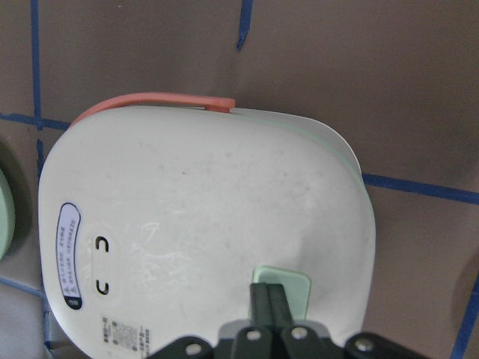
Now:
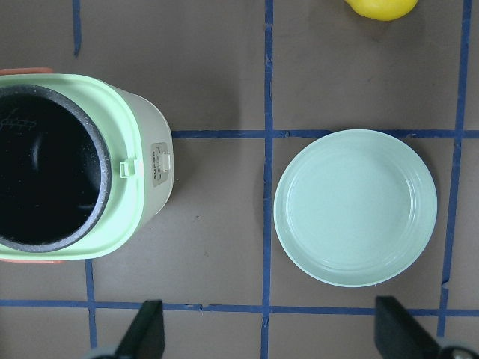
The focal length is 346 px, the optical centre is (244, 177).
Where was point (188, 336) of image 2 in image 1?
out of view
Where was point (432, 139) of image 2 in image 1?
out of view
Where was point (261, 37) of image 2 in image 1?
out of view
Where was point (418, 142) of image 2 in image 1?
out of view
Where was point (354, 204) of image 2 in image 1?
out of view
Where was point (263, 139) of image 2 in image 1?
out of view
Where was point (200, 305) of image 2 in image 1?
out of view
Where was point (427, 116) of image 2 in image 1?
out of view
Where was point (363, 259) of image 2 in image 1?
out of view
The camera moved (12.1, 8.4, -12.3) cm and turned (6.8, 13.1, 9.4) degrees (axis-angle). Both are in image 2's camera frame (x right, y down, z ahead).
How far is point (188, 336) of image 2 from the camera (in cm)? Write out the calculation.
In image 1: out of view, so can't triangulate
Estimated depth ≈ 48.9 cm
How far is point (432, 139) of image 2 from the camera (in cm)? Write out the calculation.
In image 1: out of view, so can't triangulate
Estimated depth ≈ 43.7 cm
